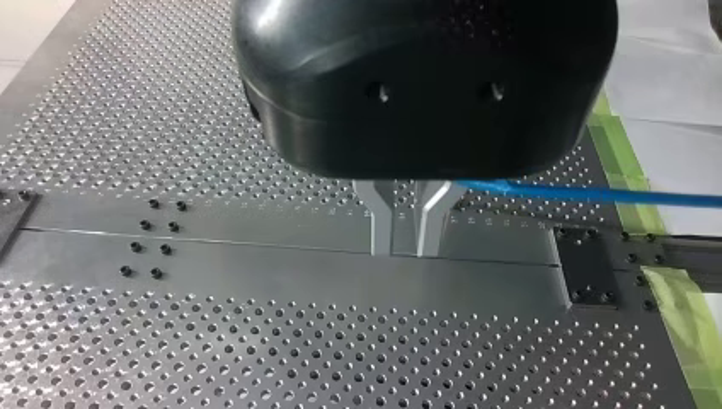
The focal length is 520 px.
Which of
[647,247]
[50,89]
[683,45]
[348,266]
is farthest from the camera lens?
[683,45]

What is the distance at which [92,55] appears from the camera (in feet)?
2.454

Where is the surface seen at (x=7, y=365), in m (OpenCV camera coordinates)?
(-0.315, 0.127, 0.453)

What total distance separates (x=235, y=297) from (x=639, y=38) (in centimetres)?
79.9

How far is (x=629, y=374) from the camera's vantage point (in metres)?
0.480

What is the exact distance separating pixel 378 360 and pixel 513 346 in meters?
0.129

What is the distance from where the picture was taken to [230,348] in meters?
0.478

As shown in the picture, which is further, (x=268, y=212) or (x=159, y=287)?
(x=268, y=212)

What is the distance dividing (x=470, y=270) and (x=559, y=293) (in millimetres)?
92

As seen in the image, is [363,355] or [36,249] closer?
[363,355]

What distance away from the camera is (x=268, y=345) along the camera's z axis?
0.479 m

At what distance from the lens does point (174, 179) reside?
605 millimetres

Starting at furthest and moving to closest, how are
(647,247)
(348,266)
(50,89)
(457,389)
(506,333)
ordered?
(50,89)
(647,247)
(348,266)
(506,333)
(457,389)

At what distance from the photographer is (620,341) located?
0.502 m

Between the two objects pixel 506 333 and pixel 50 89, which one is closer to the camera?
pixel 506 333

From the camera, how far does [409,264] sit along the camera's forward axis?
0.546m

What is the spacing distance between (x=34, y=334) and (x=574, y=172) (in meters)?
0.612

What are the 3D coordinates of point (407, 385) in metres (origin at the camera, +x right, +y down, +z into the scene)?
(0.036, 0.147, 0.461)

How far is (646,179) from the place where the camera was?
2.128 ft

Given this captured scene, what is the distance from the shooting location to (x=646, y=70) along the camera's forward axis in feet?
2.686

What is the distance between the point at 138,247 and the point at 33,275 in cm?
10.0

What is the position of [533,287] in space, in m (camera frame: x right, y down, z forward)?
(0.173, 0.069, 0.538)

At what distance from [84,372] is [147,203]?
196 millimetres
